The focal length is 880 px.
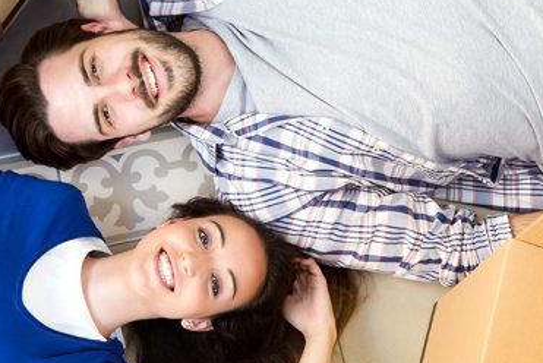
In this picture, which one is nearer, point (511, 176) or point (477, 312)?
point (477, 312)

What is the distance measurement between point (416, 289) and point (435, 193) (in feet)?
0.58

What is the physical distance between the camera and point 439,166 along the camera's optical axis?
1501 millimetres

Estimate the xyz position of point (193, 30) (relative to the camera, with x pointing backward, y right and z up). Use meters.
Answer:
(-1.51, -0.13, 0.26)

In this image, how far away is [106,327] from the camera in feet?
4.43

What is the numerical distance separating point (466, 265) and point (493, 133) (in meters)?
0.23

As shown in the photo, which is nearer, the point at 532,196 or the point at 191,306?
the point at 191,306

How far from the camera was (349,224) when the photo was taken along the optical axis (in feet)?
4.78

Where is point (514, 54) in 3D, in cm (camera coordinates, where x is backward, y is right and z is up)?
(-141, 38, 20)

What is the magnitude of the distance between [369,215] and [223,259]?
0.95 feet

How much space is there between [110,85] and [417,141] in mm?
504

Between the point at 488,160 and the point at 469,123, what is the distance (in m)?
0.17

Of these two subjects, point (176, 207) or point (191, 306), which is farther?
point (176, 207)

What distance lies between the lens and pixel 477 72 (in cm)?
141

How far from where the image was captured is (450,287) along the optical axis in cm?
161

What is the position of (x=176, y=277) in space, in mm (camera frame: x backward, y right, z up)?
(-1280, -139, -140)

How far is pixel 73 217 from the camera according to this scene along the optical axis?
4.58ft

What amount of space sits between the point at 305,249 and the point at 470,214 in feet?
1.01

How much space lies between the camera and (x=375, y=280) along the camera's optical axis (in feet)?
5.34

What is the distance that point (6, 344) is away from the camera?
49.2 inches

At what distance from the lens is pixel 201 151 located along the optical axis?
1.53 meters
